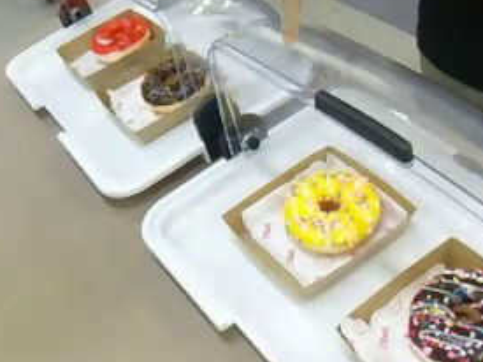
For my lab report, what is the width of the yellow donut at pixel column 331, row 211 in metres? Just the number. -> 0.093
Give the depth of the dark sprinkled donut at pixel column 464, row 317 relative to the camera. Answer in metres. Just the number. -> 0.466
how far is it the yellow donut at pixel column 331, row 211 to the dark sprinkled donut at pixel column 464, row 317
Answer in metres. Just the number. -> 0.189
